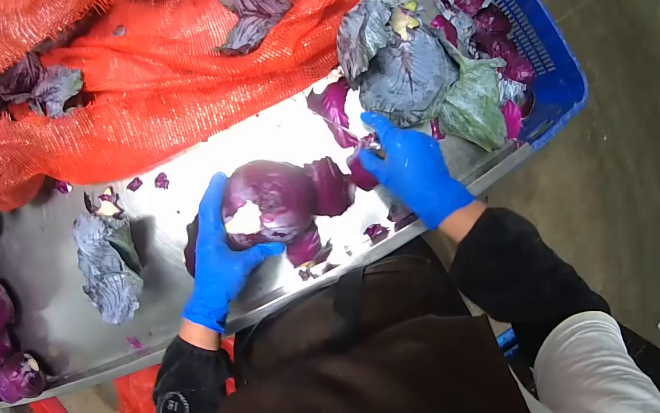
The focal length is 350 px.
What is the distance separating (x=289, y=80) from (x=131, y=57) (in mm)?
270

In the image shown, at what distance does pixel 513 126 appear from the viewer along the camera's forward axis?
1.686 feet

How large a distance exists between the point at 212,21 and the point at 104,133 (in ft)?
0.815

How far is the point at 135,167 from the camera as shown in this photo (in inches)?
18.41

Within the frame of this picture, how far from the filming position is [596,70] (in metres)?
1.514

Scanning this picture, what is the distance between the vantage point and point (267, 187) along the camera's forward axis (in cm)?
40.0

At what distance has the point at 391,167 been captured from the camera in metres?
0.399

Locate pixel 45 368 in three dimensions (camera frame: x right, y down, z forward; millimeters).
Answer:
(-696, 448, 599)

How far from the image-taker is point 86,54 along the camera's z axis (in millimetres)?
443

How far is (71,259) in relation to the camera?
0.534 meters

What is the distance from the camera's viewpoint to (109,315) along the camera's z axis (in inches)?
19.32

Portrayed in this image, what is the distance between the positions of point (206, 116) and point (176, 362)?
0.332m

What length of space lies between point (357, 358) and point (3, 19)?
2.244ft

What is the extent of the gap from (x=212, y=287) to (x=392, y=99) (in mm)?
347

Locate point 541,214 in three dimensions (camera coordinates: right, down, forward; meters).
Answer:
(0.994, 0.061, 1.427)

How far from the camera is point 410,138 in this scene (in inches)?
15.65

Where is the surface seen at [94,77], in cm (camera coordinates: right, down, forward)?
(-38.3, -20.6, 45.0)

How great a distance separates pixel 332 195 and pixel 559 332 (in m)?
0.345
